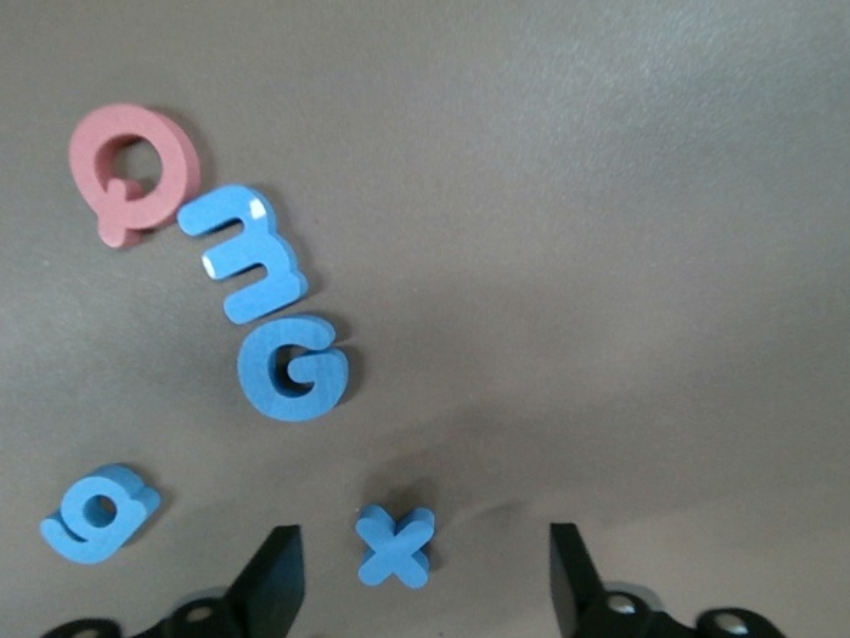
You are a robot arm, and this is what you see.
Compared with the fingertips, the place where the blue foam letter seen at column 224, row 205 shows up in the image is higher.
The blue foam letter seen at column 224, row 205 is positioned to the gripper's left.
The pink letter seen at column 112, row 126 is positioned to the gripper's left.
